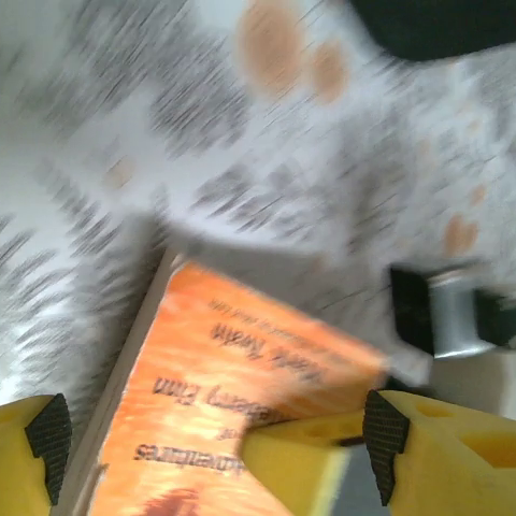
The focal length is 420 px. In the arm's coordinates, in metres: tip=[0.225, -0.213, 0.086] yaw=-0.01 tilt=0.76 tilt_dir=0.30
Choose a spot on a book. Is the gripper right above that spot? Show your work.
Book: pixel (220, 360)
Spot straight below the gripper: (78, 323)
Offset right in the image ≈ 0.041 m
Offset up in the image ≈ -0.019 m
Image right, in the arm's axes = (cos(yaw), sin(yaw)) = (cos(-0.01), sin(-0.01)) = (1.000, -0.010)
Image up, in the arm's axes = (-sin(yaw), cos(yaw)) = (0.010, 1.000)
Move = offset right * image right + offset up * image up = 0.041 * (1.000, -0.010) + (-0.019) * (0.010, 1.000) = (0.041, -0.019) m
Goal = tip + move = (0.225, -0.213) + (0.041, -0.019) = (0.266, -0.232) m
Length of the move = sqrt(0.041^2 + (-0.019)^2) = 0.045 m
Lined up (within 0.02 m)? 0.045 >= 0.02, so no
